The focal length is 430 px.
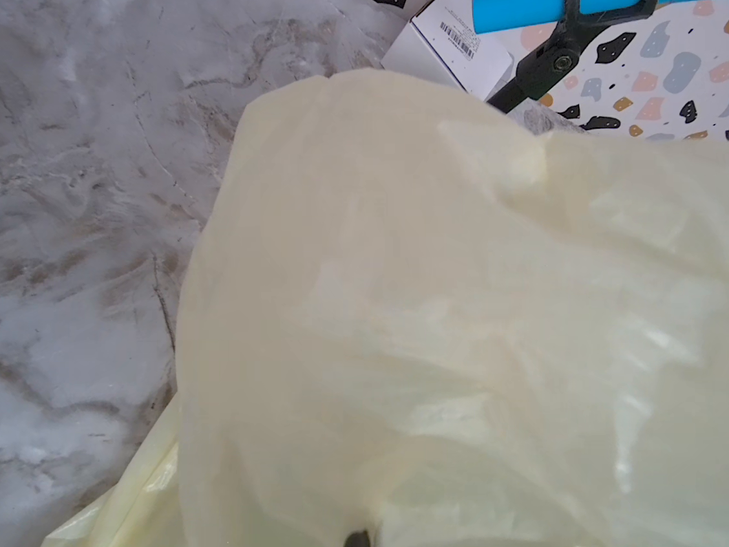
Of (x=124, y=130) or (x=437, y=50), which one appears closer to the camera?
(x=124, y=130)

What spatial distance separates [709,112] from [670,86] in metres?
0.088

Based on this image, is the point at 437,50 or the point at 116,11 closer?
the point at 116,11

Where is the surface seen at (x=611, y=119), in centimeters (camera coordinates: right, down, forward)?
(33.8, -19.4, 60.3)

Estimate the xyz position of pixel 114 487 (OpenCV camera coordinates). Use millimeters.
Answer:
(-136, 109, 230)

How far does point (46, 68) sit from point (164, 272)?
0.134m

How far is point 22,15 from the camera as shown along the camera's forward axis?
11.22 inches

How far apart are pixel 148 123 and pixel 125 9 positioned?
0.080 meters

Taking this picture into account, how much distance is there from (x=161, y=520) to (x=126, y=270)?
5.40 inches

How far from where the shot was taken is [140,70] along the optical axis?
311 millimetres

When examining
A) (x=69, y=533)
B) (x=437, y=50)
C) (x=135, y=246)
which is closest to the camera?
(x=69, y=533)

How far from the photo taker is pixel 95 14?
1.007 ft

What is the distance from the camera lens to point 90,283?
0.849ft

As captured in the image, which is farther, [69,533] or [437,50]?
[437,50]

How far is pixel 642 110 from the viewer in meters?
0.588

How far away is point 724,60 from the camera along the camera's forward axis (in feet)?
1.692

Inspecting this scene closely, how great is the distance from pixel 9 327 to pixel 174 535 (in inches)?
5.36

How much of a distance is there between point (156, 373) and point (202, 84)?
0.196 meters

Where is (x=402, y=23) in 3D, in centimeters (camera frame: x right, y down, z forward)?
(3.9, -23.1, 45.8)

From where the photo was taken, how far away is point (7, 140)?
0.854 ft

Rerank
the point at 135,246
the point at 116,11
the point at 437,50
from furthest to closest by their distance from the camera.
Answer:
the point at 437,50, the point at 116,11, the point at 135,246

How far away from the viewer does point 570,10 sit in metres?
0.246

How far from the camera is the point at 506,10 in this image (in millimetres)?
259
